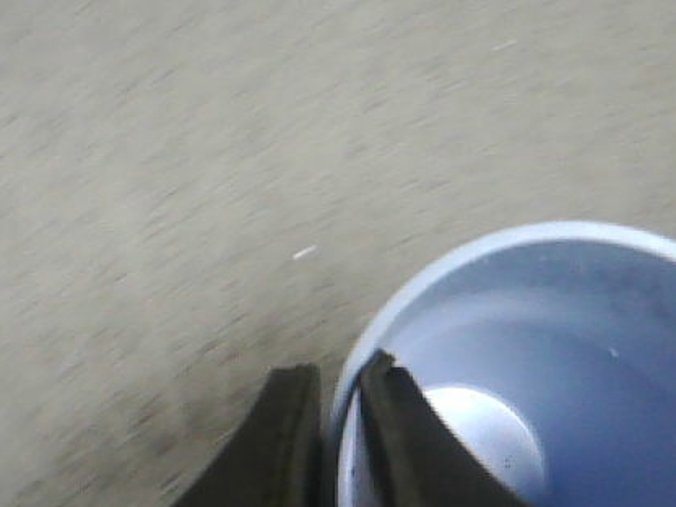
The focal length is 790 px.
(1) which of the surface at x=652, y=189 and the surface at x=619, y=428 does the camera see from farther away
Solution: surface at x=652, y=189
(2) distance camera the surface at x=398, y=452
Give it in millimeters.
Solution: 90
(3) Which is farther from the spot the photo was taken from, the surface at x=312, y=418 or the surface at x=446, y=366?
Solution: surface at x=446, y=366
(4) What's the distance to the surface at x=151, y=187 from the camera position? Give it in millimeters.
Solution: 327
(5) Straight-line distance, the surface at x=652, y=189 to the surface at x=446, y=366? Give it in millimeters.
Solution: 215
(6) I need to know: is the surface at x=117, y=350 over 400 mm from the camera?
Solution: no
